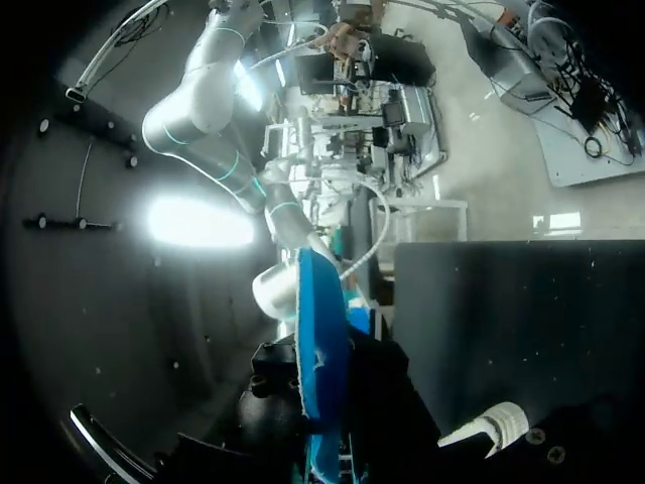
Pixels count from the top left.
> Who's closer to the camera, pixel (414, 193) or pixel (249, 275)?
pixel (414, 193)
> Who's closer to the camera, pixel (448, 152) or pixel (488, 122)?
pixel (488, 122)
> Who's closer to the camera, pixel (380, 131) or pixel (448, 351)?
pixel (448, 351)
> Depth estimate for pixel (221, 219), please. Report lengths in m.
3.15 m
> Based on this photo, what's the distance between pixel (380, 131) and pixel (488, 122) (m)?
1.38 m
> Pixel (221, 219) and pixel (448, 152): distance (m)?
3.25 m
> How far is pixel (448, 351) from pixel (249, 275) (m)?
5.18 m
